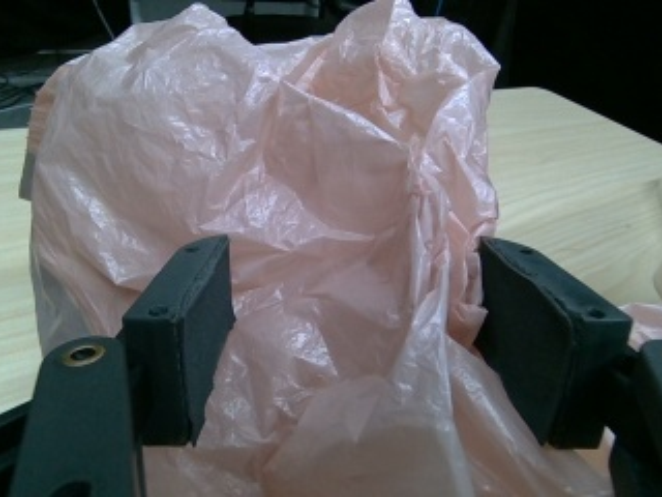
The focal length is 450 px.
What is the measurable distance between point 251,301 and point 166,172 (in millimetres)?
44

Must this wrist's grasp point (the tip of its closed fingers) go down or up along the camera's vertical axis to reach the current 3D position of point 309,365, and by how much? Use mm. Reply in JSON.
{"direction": "down", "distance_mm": 20}

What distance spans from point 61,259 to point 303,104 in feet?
0.267

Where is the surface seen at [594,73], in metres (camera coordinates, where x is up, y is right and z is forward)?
(0.518, 0.781, 1.352)

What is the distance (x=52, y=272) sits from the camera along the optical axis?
12.4 cm

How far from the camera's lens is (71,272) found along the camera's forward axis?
0.123 metres

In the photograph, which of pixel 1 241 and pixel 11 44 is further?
pixel 11 44

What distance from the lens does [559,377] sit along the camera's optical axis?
2.92 inches

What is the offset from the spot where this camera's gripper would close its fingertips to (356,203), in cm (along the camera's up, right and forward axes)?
(1.9, 0.2, 0.6)

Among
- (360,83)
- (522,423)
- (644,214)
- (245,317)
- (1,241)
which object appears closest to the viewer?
(522,423)

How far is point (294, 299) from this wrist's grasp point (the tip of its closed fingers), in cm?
1.7

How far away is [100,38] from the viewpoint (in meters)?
1.936

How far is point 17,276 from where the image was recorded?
257 mm

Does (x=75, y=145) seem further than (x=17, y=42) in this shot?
No

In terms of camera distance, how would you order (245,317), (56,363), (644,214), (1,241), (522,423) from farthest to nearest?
(644,214) → (1,241) → (245,317) → (522,423) → (56,363)

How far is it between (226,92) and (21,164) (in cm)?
29.7

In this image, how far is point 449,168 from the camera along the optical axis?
114mm

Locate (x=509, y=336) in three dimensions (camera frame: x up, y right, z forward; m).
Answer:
(-0.017, 0.035, 0.090)

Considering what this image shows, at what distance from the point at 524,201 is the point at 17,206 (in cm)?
41.9

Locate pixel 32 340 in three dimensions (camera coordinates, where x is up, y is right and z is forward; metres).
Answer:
(-0.048, -0.156, 0.227)

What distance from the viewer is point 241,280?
12.2cm

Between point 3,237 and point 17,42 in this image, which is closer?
point 3,237

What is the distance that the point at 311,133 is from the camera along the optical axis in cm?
12.5

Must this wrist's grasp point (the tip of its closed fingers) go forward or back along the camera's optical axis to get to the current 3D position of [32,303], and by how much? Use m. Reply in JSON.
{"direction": "forward", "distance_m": 0.130}

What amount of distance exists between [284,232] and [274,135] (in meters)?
0.031

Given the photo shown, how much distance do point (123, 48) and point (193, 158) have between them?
0.053m

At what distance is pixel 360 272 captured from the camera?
113 mm
